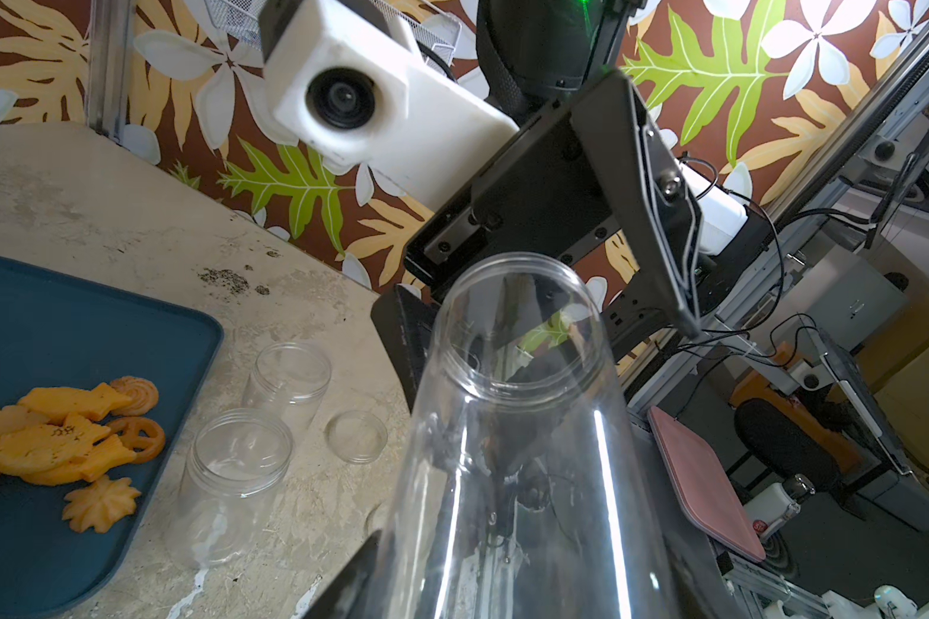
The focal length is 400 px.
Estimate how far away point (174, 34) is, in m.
0.619
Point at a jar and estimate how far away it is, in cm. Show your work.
Position in the image: (243, 445)
Edge pixels: (199, 567), (256, 409)
Span in pixels = √((256 - 199)² + (567 - 409)²) = 168 px
True span ≈ 13.4 cm
Depth = focal length · true span / span in pixels = 400 · 13.4 / 168 = 31.9 cm
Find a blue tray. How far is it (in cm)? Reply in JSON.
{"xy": [61, 334], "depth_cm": 38.6}
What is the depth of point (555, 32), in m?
0.190
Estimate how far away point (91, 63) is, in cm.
60.9
